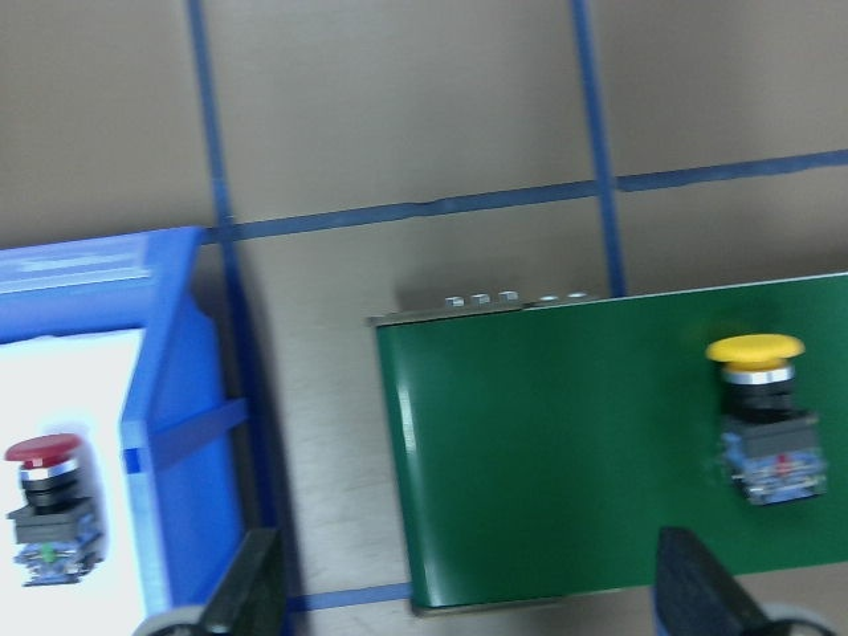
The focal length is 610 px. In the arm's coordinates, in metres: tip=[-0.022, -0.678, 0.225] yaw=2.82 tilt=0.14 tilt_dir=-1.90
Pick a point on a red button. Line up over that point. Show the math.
Red button: pixel (45, 451)
Where the gripper would land: (454, 439)
Error right in the picture ≈ -0.218 m
Error up in the picture ≈ -0.003 m
Picture right, in the arm's axes = (cos(yaw), sin(yaw)) = (cos(2.82), sin(2.82)) = (-0.949, 0.316)
Picture up, in the arm's axes = (-sin(yaw), cos(yaw)) = (-0.316, -0.949)
Move = error right · picture right + error up · picture up = -0.218 · (-0.949, 0.316) + (-0.003) · (-0.316, -0.949) = (0.208, -0.066) m
Goal = tip + move = (-0.022, -0.678) + (0.208, -0.066) = (0.186, -0.744) m
Distance to move = √(0.208² + (-0.066)²) = 0.218 m
Lined up to begin with (within 0.02 m)? 0.218 ≥ 0.02, so no
